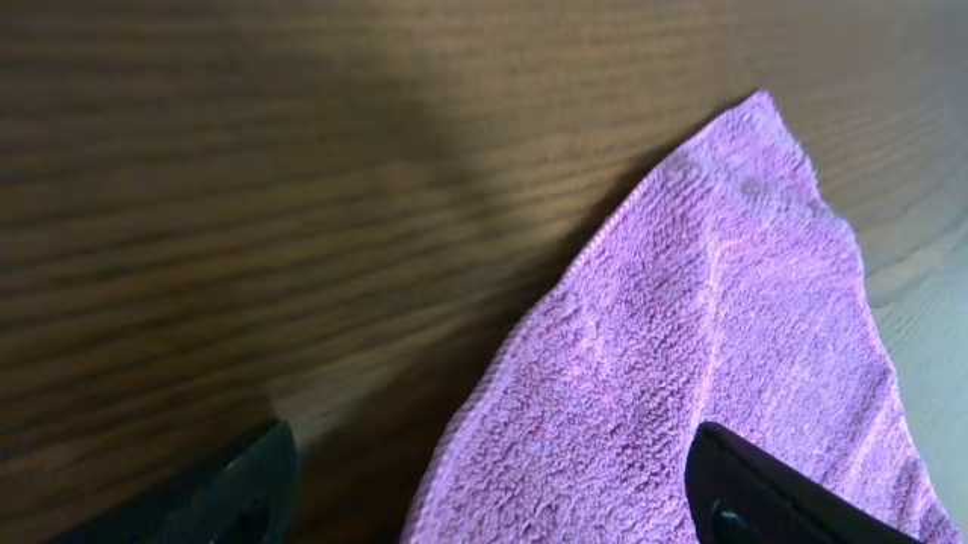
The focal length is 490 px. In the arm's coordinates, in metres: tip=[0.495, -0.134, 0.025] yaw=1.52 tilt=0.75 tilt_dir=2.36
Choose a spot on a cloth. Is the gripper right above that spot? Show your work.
Cloth: at (701, 324)
Where the gripper would land: (414, 415)
Offset right in the picture ≈ 0.102 m
Offset up in the picture ≈ 0.022 m
Picture right, in the arm's axes = (cos(yaw), sin(yaw)) = (cos(1.52), sin(1.52)) = (0.051, 0.999)
Picture up, in the arm's axes = (-sin(yaw), cos(yaw)) = (-0.999, 0.051)
Move = offset right * picture right + offset up * picture up = 0.102 * (0.051, 0.999) + 0.022 * (-0.999, 0.051) = (-0.017, 0.103) m
New position = tip + move = (0.495, -0.134) + (-0.017, 0.103) = (0.478, -0.031) m
Length of the move = sqrt((-0.017)^2 + 0.103^2) = 0.104 m
Lined up (within 0.02 m)? 0.104 >= 0.02, so no
